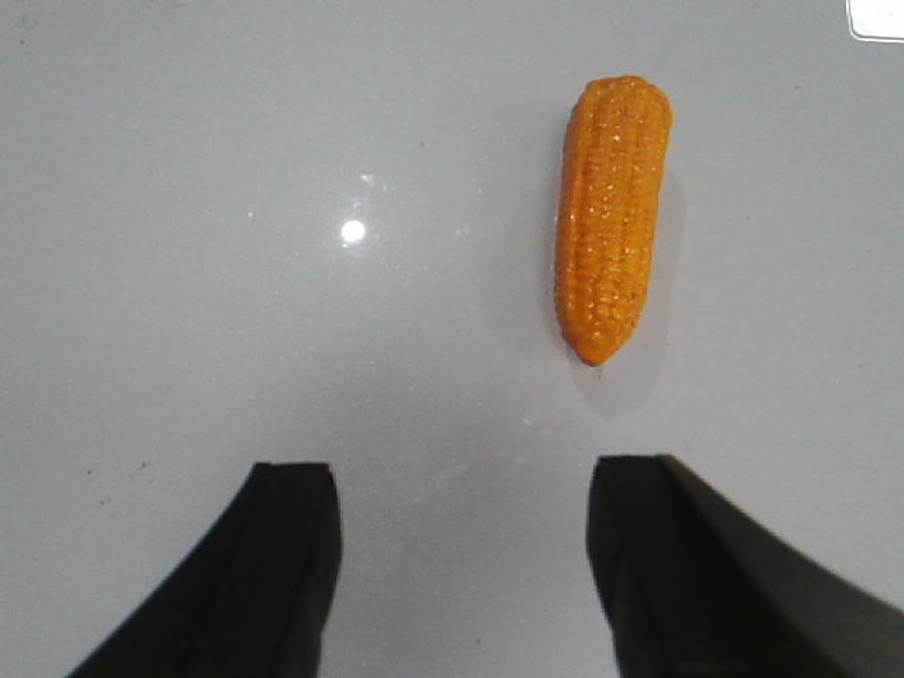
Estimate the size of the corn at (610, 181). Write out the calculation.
Physical size ≈ 12.9 cm
Edge pixels: (586, 362), (625, 77)
Size in the image = √((625 - 586)² + (362 - 77)²) = 288 px
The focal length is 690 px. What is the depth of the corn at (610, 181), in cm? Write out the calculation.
Distance from the camera = focal length · physical size / size in the image = 690 · 12.9 / 288 = 30.9 cm
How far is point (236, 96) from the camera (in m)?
0.38
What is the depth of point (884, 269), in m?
0.31
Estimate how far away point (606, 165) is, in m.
0.30
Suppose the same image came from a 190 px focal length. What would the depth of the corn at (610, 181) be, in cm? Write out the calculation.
Distance from the camera = focal length · physical size / size in the image = 190 · 12.9 / 288 = 8.5 cm
